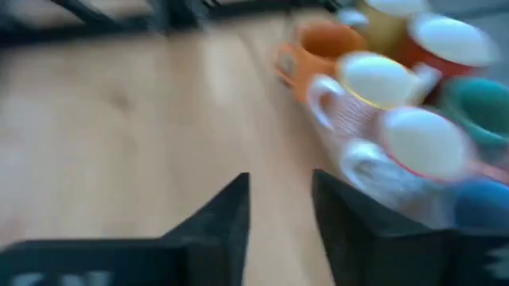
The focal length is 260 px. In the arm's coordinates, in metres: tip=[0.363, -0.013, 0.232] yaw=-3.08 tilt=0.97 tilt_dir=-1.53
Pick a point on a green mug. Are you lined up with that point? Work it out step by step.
Green mug: at (474, 98)
Spot straight below the gripper: (258, 275)
Gap right in the image ≈ 0.260 m
Gap up in the image ≈ 0.179 m
Image right, in the arm's axes = (cos(yaw), sin(yaw)) = (cos(-3.08), sin(-3.08)) = (-0.998, -0.062)
Image up, in the arm's axes = (-sin(yaw), cos(yaw)) = (0.062, -0.998)
Move = gap right × image right + gap up × image up = 0.260 × (-0.998, -0.062) + 0.179 × (0.062, -0.998) = (-0.248, -0.195) m
New position = tip + move = (0.363, -0.013) + (-0.248, -0.195) = (0.115, -0.208) m
Length of the move = √((-0.248)² + (-0.195)²) = 0.315 m
Lined up (within 0.02 m)? 0.315 ≥ 0.02, so no
